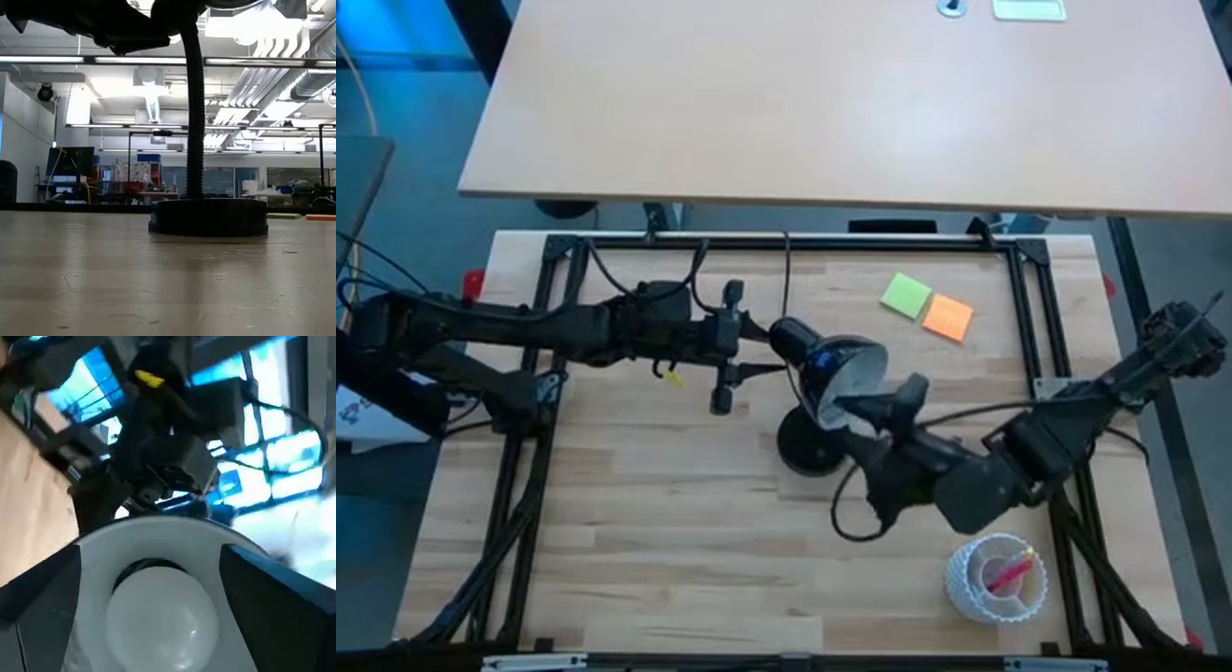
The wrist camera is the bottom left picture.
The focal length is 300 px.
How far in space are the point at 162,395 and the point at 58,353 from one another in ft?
0.993

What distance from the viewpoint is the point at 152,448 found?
26.8cm

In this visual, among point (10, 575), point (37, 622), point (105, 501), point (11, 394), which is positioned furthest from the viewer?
point (11, 394)

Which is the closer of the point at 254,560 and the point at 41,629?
the point at 41,629

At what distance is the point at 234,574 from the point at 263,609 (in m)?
0.016

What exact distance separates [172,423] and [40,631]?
0.269m

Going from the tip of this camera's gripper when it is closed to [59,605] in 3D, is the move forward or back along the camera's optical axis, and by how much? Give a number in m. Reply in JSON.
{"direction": "back", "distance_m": 0.032}

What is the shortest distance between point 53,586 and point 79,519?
0.620 feet

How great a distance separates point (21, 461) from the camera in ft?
1.881

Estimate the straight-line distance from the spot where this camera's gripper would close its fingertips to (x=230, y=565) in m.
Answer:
0.026

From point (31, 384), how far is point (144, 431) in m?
0.373

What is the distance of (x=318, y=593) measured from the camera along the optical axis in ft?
0.240

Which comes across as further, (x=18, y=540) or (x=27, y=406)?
(x=27, y=406)

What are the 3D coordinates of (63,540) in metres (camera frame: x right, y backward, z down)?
(-0.227, -0.628, 0.080)

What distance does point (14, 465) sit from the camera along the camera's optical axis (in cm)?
54.8

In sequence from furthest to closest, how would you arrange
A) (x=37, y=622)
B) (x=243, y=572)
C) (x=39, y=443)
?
(x=39, y=443) > (x=243, y=572) > (x=37, y=622)

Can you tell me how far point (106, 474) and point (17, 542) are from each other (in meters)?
0.343

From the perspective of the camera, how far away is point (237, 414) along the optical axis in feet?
0.950

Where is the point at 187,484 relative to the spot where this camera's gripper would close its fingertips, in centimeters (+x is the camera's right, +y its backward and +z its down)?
(2.1, -15.8, -3.6)

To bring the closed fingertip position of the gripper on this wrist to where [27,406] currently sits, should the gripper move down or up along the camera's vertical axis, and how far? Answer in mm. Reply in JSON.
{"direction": "up", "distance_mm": 222}

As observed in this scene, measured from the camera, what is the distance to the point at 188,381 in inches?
12.47

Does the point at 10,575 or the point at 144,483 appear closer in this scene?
the point at 144,483

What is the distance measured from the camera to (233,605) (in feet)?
0.325

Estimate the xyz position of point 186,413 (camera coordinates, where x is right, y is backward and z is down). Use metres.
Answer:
(0.016, -0.297, -0.087)

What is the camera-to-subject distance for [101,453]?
0.786 ft

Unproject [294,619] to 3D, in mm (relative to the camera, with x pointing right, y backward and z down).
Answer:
(28, -71, 26)

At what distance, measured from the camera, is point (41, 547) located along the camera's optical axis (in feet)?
1.815
